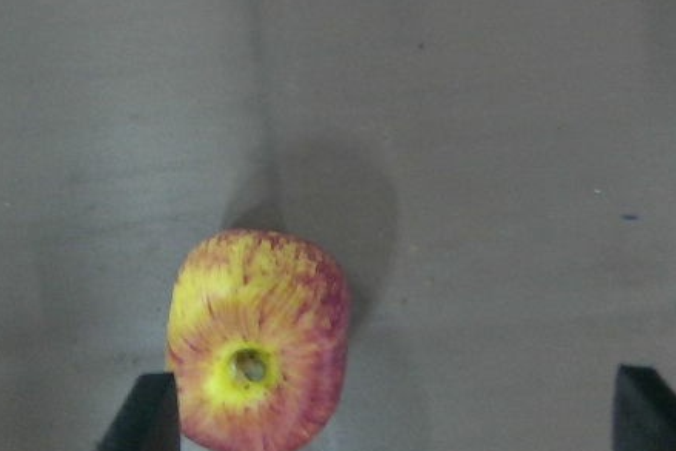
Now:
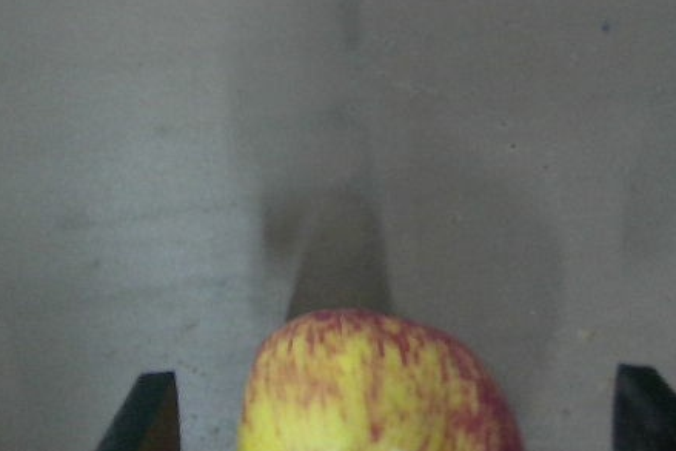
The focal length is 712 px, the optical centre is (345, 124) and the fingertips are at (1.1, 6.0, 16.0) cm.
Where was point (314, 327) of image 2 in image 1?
[224, 233]
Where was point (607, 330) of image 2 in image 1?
[429, 245]
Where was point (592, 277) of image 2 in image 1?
[418, 211]
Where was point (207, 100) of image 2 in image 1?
[164, 97]
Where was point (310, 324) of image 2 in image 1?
[222, 232]
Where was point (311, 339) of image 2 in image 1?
[220, 238]
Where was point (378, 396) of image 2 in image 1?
[251, 263]
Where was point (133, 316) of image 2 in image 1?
[117, 241]
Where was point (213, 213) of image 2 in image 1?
[169, 171]
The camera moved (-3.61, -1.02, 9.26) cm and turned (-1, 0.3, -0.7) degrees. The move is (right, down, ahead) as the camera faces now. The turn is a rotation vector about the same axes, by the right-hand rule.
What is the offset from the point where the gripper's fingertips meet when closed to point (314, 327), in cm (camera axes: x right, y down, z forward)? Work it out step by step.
Match in image 1: (224, 233)
Lens distortion: small
With the camera's turn undone = (224, 233) rotated by (1, -0.3, 0.7) degrees = (219, 219)
Disparity in y = 219 - 327 = -108 px
Pixels from centre = 219 - 124 = 95 px
Depth = (focal length * move down - pixels from centre * move ahead) / disparity = (712 * (-1.02) - 95 * 9.26) / (-108) = (-726.24 - 879.7) / (-108) = -1605.94 / (-108) = 14.9 cm
Right of the camera = (x - centre x) * depth / focal length = (314 - 345) * 14.9 / 712 = -0.6 cm
Down from the camera = (y - centre y) * depth / focal length = (327 - 124) * 14.9 / 712 = 4.2 cm
From the fingertips = (right, down, depth) - fingertips = (-0.6, 4.2, 14.9) - (1.1, 6.0, 16.0) = (-1.7, -1.8, -1.1) cm
Between the fingers? no
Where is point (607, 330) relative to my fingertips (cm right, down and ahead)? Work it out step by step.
Match in image 1: (429, 245)
Lens distortion: small
With the camera's turn undone = (429, 245) rotated by (1, -0.3, 0.7) degrees = (424, 233)
Disparity in x = 424 - 607 = -183 px
Pixels from centre = 424 - 345 = 79 px
Depth = (focal length * move right - pixels from centre * move ahead) / disparity = (712 * (-3.61) - 79 * 9.26) / (-183) = (-2570.32 - 731.54) / (-183) = -3301.86 / (-183) = 18.0 cm
Right of the camera = (x - centre x) * depth / focal length = (607 - 345) * 18.0 / 712 = 6.6 cm
Down from the camera = (y - centre y) * depth / focal length = (330 - 124) * 18.0 / 712 = 5.2 cm
From the fingertips = (right, down, depth) - fingertips = (6.6, 5.2, 18.0) - (1.1, 6.0, 16.0) = (5.5, -0.8, 2.0) cm
Between the fingers? no
